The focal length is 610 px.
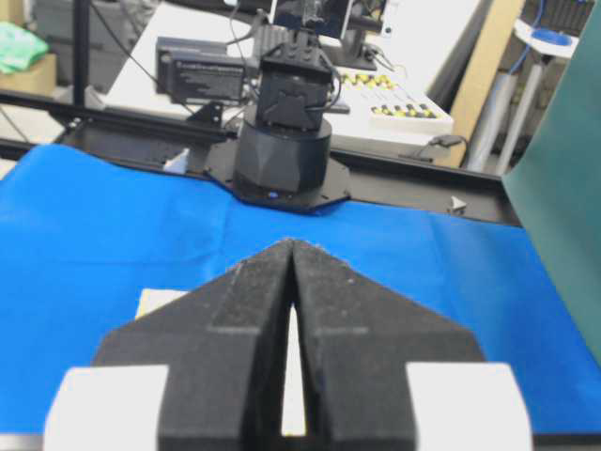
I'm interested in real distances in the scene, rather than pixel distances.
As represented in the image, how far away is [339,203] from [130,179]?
28.1 centimetres

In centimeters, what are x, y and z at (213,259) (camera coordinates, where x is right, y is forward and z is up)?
(-9.2, 67.7, -2.8)

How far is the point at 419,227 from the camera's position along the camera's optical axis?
2.669ft

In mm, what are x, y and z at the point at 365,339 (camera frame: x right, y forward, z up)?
(9, 83, -14)

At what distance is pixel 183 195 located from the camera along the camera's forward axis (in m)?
0.789

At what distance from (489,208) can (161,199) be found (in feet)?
1.585

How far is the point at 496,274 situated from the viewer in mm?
742

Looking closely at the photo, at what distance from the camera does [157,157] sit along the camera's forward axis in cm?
89.4

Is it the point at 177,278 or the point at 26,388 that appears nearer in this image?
the point at 26,388

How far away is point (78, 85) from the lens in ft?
3.326

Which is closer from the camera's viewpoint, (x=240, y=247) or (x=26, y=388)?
(x=26, y=388)

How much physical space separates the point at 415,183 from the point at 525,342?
1.217 feet

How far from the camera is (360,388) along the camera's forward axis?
74 millimetres

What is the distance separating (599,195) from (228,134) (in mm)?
554

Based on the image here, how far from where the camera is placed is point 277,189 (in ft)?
2.561

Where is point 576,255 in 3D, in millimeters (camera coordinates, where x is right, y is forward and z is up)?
(309, 675, -23)

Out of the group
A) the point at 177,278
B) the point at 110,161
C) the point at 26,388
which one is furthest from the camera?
the point at 110,161

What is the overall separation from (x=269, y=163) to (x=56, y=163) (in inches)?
11.23

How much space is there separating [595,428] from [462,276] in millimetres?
232

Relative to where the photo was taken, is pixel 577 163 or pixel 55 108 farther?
pixel 55 108

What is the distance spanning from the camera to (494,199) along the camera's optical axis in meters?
0.942

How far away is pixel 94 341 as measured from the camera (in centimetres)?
53.6

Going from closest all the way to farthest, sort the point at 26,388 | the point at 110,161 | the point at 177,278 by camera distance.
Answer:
1. the point at 26,388
2. the point at 177,278
3. the point at 110,161
